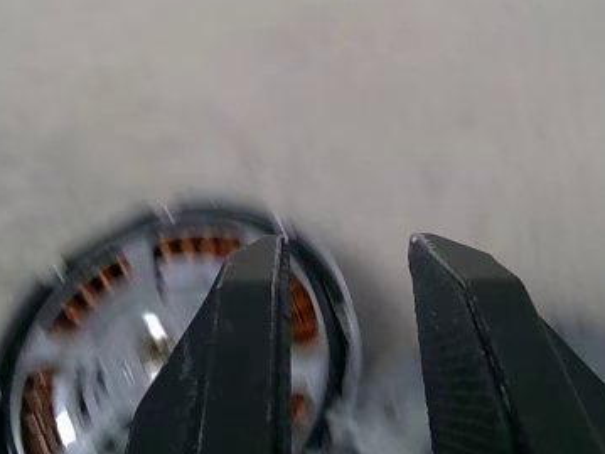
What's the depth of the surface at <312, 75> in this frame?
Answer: 23.8 cm.
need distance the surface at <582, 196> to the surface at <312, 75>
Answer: 10.1 cm.
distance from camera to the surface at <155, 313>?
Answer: 16.6 cm.
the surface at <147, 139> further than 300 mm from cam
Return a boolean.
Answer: False
